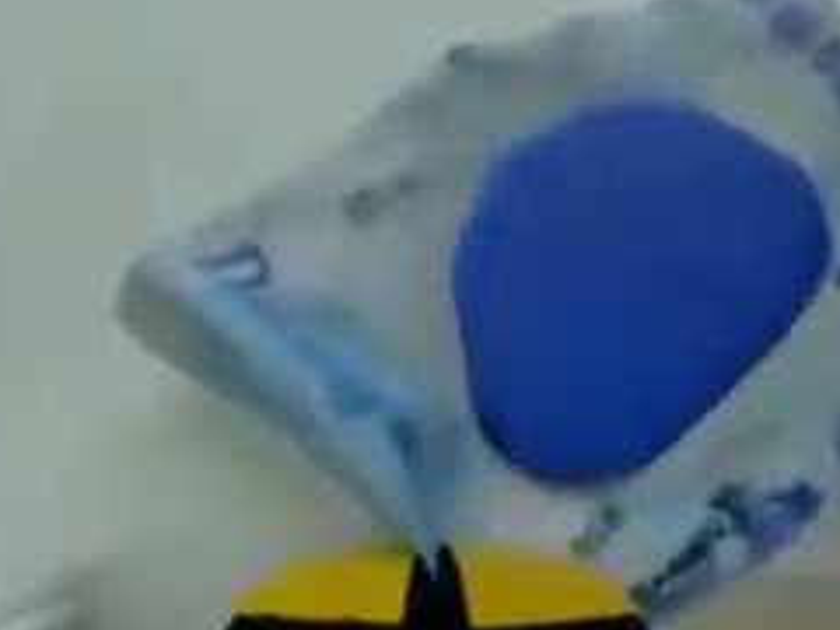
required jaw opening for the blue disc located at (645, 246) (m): 0.074
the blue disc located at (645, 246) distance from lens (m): 0.162
